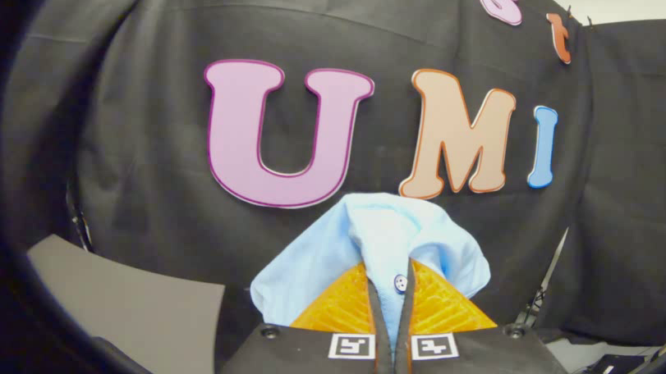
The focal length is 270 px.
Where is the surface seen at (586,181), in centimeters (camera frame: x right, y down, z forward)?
(99.3, 1.5, 72.1)

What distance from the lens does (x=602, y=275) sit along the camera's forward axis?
63.9 cm

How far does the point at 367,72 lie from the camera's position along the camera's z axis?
490mm

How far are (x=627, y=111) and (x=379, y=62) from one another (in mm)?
1064

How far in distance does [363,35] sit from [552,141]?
2.257 ft

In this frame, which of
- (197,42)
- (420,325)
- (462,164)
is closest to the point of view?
(420,325)

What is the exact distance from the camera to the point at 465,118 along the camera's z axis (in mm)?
546

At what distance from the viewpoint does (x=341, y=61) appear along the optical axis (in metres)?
0.48

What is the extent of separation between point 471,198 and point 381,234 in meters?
0.56

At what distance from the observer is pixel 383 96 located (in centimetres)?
50.9

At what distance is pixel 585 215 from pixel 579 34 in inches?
37.19

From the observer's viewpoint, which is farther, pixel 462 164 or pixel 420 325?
pixel 462 164

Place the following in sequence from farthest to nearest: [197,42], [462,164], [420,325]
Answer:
[462,164]
[197,42]
[420,325]

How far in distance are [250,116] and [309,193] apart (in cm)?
20.6

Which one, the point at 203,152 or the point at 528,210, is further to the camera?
the point at 528,210

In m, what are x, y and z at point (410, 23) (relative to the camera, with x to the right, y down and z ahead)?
(0.151, -0.418, 0.476)

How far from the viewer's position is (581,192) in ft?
2.40

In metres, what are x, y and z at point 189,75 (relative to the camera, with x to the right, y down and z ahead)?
(-0.319, -0.242, 0.460)

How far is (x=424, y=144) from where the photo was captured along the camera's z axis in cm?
54.0

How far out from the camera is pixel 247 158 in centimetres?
50.9

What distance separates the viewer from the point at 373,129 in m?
0.52

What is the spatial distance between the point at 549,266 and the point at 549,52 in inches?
40.16
